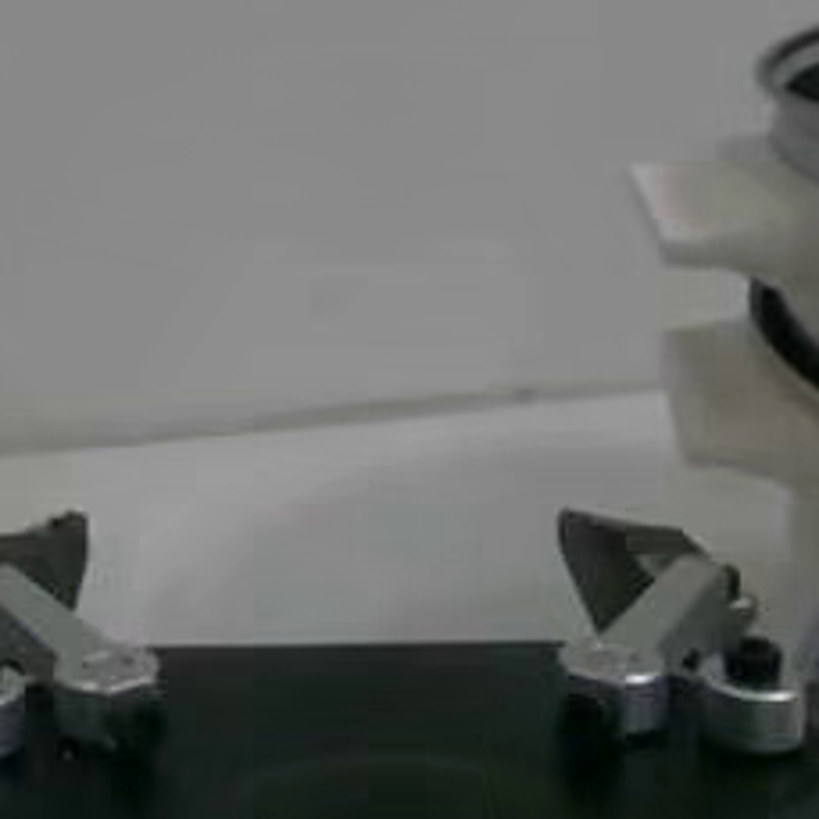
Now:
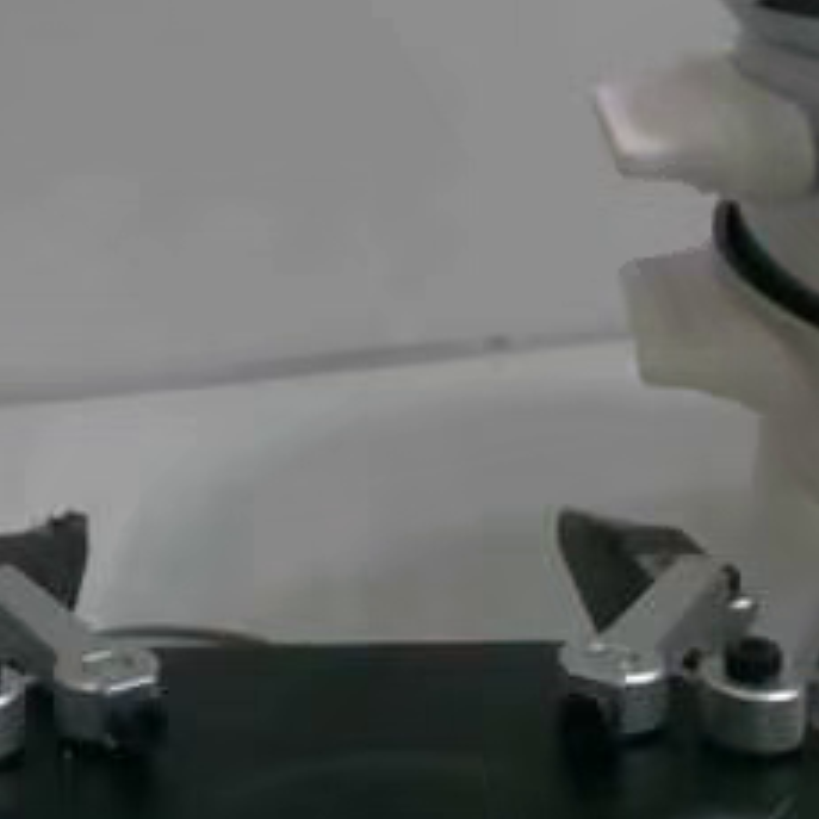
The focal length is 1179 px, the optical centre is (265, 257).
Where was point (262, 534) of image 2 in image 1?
[293, 588]
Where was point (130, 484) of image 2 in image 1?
[160, 535]
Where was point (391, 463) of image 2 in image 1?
[419, 515]
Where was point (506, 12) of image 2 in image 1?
[532, 66]
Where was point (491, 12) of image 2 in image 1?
[518, 66]
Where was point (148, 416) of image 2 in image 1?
[176, 464]
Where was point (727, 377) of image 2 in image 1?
[764, 457]
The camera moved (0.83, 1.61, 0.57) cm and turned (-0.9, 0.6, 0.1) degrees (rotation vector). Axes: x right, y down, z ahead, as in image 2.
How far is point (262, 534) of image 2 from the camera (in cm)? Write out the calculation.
Same point in image 1: (293, 588)
Lens distortion: small
Corrected for the turn = (293, 588) rotated by (0.9, -0.6, -0.1) degrees = (281, 568)
Shift in y = 568 − 534 = 34 px
Pixels from centre = 568 − 257 = 311 px
Depth = (focal length × move down − pixels from centre × move ahead) ÷ shift = (1179 × 1.61 − 311 × 0.57) ÷ 34 = (1898.19 − 177.27) ÷ 34 = 1720.92 ÷ 34 = 50.6 cm
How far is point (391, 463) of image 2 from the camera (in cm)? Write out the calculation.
Same point in image 1: (419, 515)
Lens distortion: small
Corrected for the turn = (419, 515) rotated by (0.9, -0.6, -0.1) degrees = (406, 495)
Shift in y = 495 − 463 = 32 px
Pixels from centre = 495 − 257 = 238 px
Depth = (focal length × move down − pixels from centre × move ahead) ÷ shift = (1179 × 1.61 − 238 × 0.57) ÷ 32 = (1898.19 − 135.66) ÷ 32 = 1762.53 ÷ 32 = 55.1 cm
